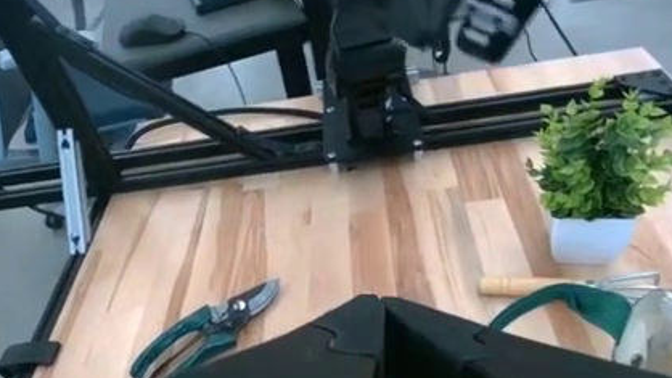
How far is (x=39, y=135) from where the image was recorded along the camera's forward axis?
4.959 ft

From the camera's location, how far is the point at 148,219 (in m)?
0.655

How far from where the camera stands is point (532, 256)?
516 mm

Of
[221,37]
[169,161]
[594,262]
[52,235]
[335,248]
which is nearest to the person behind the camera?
[594,262]

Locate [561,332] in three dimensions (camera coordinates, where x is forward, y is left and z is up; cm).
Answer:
(44.5, -19.6, -12.4)

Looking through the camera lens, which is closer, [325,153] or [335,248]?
[335,248]

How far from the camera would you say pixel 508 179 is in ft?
2.004

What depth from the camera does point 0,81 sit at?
1.464 metres

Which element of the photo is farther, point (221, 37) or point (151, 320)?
point (221, 37)

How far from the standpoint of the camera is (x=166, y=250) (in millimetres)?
607

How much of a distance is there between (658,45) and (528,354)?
288.4cm

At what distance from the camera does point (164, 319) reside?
0.525 meters

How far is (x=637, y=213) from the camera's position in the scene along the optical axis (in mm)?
440

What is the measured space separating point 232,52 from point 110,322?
1.747 feet

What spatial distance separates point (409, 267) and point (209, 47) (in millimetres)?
559

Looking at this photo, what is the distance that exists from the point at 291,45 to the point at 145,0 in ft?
1.120

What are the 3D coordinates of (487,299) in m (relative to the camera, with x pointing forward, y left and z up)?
(0.485, -0.143, -0.105)

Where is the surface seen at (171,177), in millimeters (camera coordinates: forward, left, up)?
(698, 220, 14)

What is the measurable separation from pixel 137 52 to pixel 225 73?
0.150 m

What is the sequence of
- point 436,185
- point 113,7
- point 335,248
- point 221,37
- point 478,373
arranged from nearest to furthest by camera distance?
point 478,373, point 335,248, point 436,185, point 221,37, point 113,7

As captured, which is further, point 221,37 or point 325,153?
point 221,37

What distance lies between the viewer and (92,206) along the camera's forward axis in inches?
27.37

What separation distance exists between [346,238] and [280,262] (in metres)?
0.077
